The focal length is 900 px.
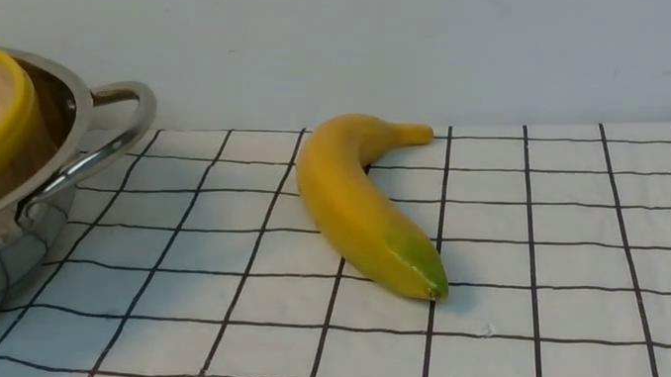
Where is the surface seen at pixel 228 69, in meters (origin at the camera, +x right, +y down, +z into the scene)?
(-0.069, -0.076, 0.585)

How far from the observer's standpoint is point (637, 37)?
0.552 m

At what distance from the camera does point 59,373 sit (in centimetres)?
39.4

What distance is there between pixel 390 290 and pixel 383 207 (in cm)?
4.3

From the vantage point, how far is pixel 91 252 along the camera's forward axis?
0.476m

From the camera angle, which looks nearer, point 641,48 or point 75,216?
point 75,216

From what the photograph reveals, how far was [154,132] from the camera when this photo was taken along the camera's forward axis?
59.9 cm

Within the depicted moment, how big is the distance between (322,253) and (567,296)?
0.125 metres

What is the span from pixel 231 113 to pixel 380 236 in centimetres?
20.9

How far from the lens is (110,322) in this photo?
424 mm

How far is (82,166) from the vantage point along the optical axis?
0.411 metres

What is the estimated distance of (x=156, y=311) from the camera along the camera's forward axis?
42.9 centimetres

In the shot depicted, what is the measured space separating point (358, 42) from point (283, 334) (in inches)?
8.96

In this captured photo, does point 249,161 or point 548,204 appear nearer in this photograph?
point 548,204

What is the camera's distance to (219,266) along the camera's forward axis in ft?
1.510

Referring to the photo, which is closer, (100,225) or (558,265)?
(558,265)

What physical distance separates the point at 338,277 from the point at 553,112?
0.708 ft

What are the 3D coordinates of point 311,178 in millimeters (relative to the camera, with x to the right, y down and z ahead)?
(-13, -5, 479)

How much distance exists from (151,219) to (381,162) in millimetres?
142

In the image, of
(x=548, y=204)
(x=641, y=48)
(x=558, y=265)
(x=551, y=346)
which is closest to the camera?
(x=551, y=346)

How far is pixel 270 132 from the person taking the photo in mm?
595

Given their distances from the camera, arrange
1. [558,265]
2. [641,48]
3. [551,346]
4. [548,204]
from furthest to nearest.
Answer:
[641,48]
[548,204]
[558,265]
[551,346]

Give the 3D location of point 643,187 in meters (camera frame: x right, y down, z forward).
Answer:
(0.175, -0.001, 0.508)
